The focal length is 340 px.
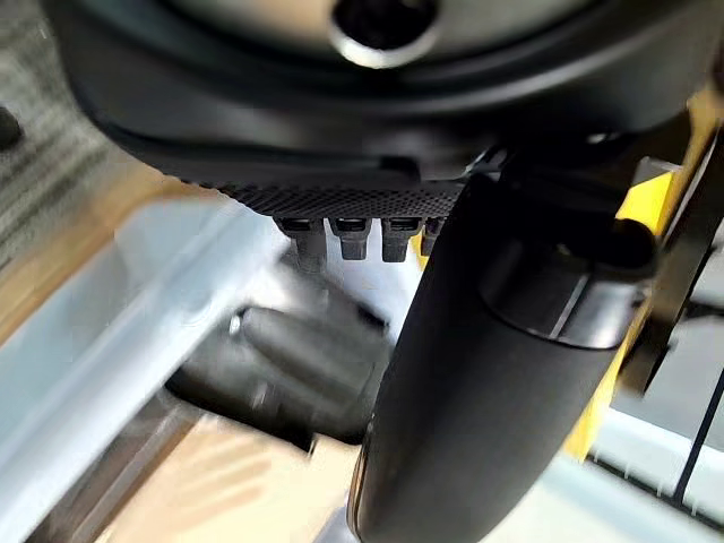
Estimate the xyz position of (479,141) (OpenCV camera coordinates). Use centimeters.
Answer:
(1.6, -2.3, 5.4)

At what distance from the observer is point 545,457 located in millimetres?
70

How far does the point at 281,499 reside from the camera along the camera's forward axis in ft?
1.186

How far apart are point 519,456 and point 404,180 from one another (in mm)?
58

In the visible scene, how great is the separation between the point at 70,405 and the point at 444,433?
0.166 m

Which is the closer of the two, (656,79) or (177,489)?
(656,79)

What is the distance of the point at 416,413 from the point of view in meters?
0.072

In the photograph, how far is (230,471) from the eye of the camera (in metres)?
0.298

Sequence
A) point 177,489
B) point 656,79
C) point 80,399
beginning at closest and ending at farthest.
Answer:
point 656,79 < point 80,399 < point 177,489

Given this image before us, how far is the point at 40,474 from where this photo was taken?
0.143 m

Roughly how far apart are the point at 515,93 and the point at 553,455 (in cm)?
6.8

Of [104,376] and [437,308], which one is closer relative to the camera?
[437,308]

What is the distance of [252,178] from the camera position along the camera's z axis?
65 mm

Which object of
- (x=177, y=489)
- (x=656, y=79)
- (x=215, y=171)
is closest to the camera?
(x=656, y=79)

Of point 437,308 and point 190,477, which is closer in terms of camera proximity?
point 437,308

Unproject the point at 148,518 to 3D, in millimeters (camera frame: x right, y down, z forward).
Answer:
(-172, 173, 260)

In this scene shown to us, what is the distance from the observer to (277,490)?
0.351m

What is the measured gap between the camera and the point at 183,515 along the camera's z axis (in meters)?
0.280

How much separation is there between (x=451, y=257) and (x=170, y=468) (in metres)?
0.295

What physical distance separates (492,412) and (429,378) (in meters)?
0.013

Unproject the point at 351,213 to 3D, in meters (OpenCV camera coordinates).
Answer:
(-0.007, -0.020, 0.093)

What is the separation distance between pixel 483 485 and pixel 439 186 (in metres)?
0.063

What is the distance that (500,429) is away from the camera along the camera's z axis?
66mm
